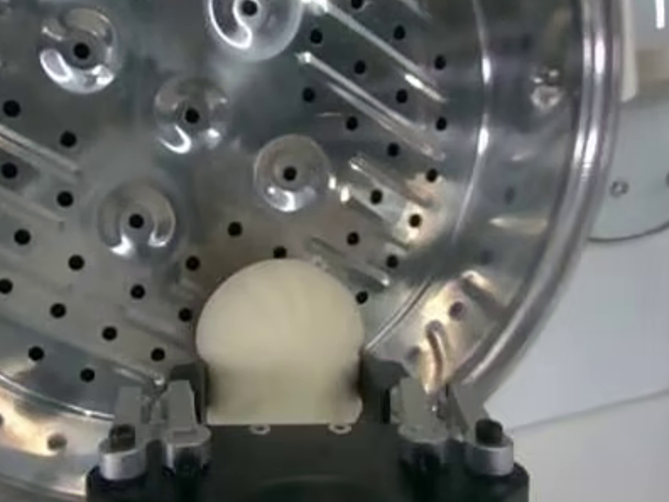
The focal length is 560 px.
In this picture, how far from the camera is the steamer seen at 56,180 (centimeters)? 22.4 centimeters, roughly.
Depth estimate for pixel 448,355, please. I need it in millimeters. It's 245 millimeters away.
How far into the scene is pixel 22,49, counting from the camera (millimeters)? It's 207 millimeters away.
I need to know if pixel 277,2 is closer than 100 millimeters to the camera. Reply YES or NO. NO
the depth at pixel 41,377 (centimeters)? 24.0 centimeters, roughly.
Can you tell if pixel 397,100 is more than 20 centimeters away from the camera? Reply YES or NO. YES
